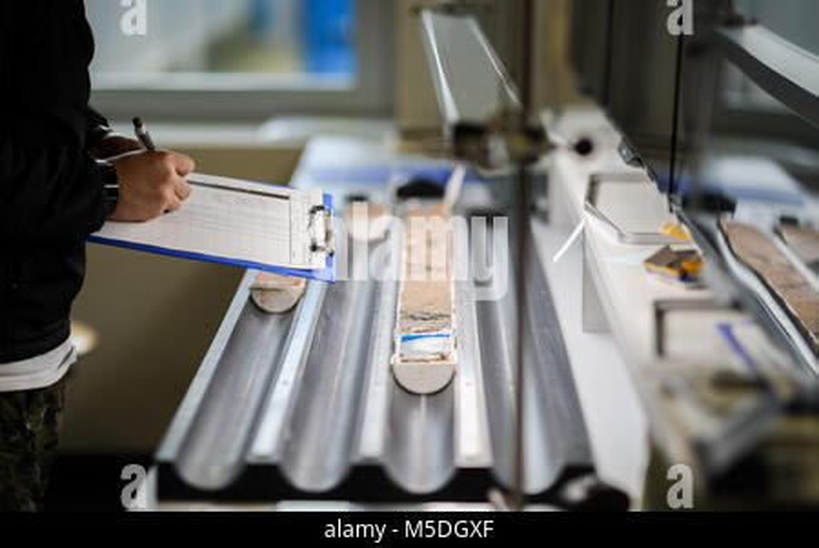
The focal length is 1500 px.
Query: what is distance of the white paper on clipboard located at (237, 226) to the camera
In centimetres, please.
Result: 178.1 centimetres or so.
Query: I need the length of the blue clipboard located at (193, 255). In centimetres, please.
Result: Around 29.2 centimetres, longest side.
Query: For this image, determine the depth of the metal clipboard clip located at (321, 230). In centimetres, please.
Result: The metal clipboard clip located at (321, 230) sits about 182.1 centimetres away.
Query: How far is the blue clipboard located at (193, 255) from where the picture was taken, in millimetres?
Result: Somewhere near 1726 millimetres.
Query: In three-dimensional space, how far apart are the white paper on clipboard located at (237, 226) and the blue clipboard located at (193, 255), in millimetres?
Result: About 79 millimetres, straight-line.
